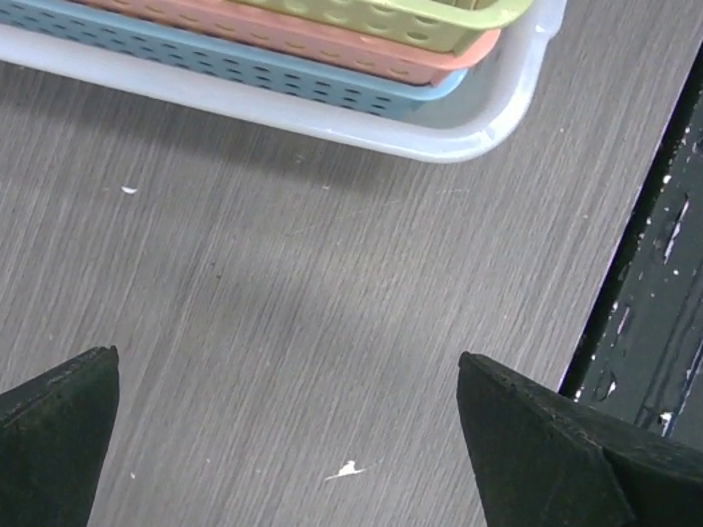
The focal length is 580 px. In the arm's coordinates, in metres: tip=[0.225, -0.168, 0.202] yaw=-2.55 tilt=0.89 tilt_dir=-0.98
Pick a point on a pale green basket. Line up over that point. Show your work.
Pale green basket: pixel (396, 3)
Going straight down, the gripper lands at: (292, 329)
Offset right in the image ≈ 0.035 m
Offset up in the image ≈ 0.109 m
Image right, in the arm's axes = (cos(yaw), sin(yaw)) = (cos(-2.55), sin(-2.55)) = (-0.830, -0.558)
Image up, in the arm's axes = (-sin(yaw), cos(yaw)) = (0.558, -0.830)
Move = offset right × image right + offset up × image up = 0.035 × (-0.830, -0.558) + 0.109 × (0.558, -0.830) = (0.032, -0.110) m
New position = tip + move = (0.225, -0.168) + (0.032, -0.110) = (0.257, -0.278) m
Length of the move = √(0.032² + (-0.110)²) = 0.115 m
Lined up before moving (within 0.02 m)? 0.115 ≥ 0.02, so no
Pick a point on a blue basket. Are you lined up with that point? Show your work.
Blue basket: pixel (294, 76)
Going straight down, the gripper lands at: (292, 329)
Offset right in the image ≈ 0.001 m
Offset up in the image ≈ 0.106 m
Image right, in the arm's axes = (cos(yaw), sin(yaw)) = (cos(-2.55), sin(-2.55)) = (-0.830, -0.558)
Image up, in the arm's axes = (-sin(yaw), cos(yaw)) = (0.558, -0.830)
Move = offset right × image right + offset up × image up = 0.001 × (-0.830, -0.558) + 0.106 × (0.558, -0.830) = (0.058, -0.089) m
New position = tip + move = (0.225, -0.168) + (0.058, -0.089) = (0.283, -0.257) m
Length of the move = √(0.058² + (-0.089)²) = 0.106 m
Lined up (within 0.02 m)? 0.106 ≥ 0.02, so no
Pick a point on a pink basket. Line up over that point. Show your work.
Pink basket: pixel (376, 51)
Going straight down, the gripper lands at: (292, 329)
Offset right in the image ≈ 0.032 m
Offset up in the image ≈ 0.106 m
Image right, in the arm's axes = (cos(yaw), sin(yaw)) = (cos(-2.55), sin(-2.55)) = (-0.830, -0.558)
Image up, in the arm's axes = (-sin(yaw), cos(yaw)) = (0.558, -0.830)
Move = offset right × image right + offset up × image up = 0.032 × (-0.830, -0.558) + 0.106 × (0.558, -0.830) = (0.033, -0.106) m
New position = tip + move = (0.225, -0.168) + (0.033, -0.106) = (0.258, -0.274) m
Length of the move = √(0.033² + (-0.106)²) = 0.111 m
Lined up before moving (within 0.02 m)? 0.111 ≥ 0.02, so no
